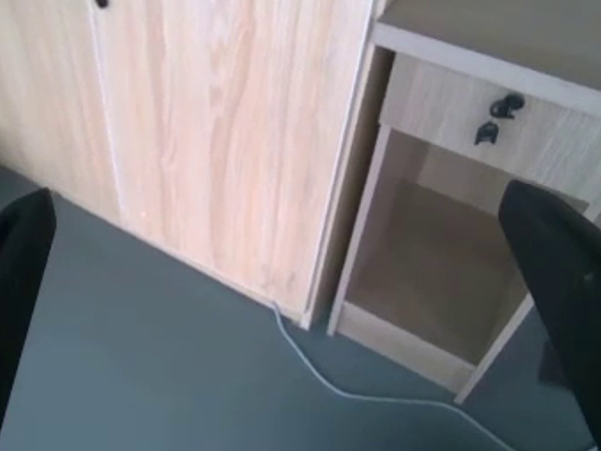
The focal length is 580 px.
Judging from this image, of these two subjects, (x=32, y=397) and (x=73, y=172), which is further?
(x=73, y=172)

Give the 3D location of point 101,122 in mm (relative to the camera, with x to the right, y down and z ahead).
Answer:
(-347, -179, 978)

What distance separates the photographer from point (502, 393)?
3.567 feet

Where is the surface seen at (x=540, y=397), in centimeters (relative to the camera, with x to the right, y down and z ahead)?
(41.9, 30.4, 109.0)

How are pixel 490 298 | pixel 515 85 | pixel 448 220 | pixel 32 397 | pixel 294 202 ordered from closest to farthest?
pixel 515 85 < pixel 294 202 < pixel 32 397 < pixel 490 298 < pixel 448 220

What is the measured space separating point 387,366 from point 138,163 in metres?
0.58

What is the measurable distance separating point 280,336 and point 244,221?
0.856ft

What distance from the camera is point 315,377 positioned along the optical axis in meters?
1.06

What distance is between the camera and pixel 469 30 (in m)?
0.66

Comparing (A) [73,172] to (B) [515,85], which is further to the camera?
(A) [73,172]

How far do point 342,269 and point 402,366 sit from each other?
0.729 ft

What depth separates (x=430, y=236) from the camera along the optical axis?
1165 mm

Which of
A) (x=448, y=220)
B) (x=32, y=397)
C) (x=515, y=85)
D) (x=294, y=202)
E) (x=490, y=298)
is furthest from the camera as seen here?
(x=448, y=220)

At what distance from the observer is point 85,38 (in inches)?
33.97

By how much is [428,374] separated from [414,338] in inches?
3.67

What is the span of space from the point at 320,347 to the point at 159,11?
0.66 m

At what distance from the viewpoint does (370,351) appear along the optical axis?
1110 mm

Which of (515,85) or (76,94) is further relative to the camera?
(76,94)

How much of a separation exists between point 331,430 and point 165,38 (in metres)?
0.69

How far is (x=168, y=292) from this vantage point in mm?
1134

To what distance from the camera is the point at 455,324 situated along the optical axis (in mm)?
1050

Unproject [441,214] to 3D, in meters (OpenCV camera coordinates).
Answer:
(0.273, -0.020, 1.199)

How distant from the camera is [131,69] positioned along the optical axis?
86.4 centimetres
